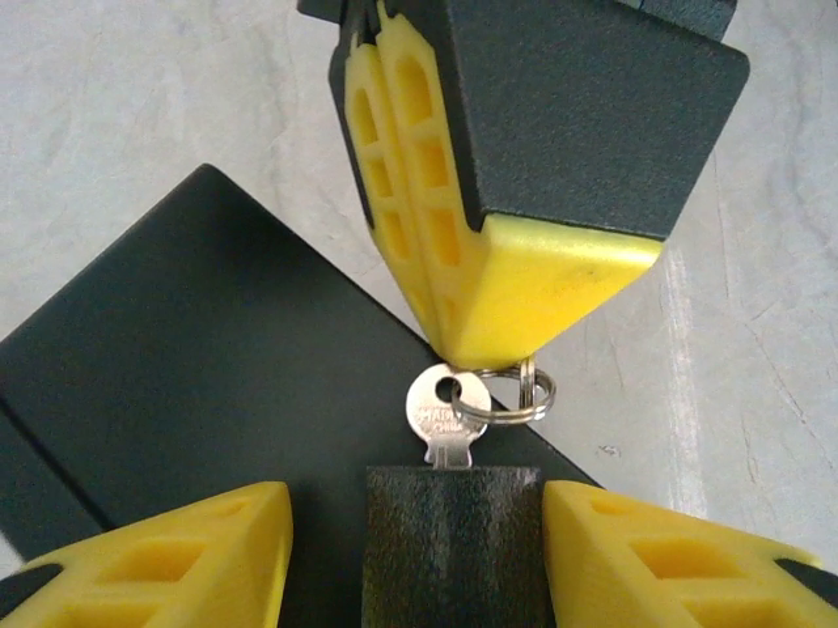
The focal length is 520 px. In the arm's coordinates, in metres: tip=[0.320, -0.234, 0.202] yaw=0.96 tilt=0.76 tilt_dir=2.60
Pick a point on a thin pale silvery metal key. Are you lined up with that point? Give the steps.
Thin pale silvery metal key: at (435, 421)
Where the gripper would land, going straight down: (415, 510)
Offset right in the image: about 0.003 m
Offset up in the image: about 0.017 m
Image right, in the arm's axes = (cos(yaw), sin(yaw)) = (cos(0.96), sin(0.96)) = (0.574, 0.819)
Image up, in the arm's axes = (-sin(yaw), cos(yaw)) = (-0.819, 0.574)
Move = offset right * image right + offset up * image up = 0.003 * (0.574, 0.819) + 0.017 * (-0.819, 0.574) = (-0.012, 0.012) m
Target = tip + move = (0.320, -0.234) + (-0.012, 0.012) = (0.308, -0.222) m
Length of the move = sqrt((-0.012)^2 + 0.012^2) = 0.017 m
Lined up (within 0.02 m)? 0.017 < 0.02, so yes
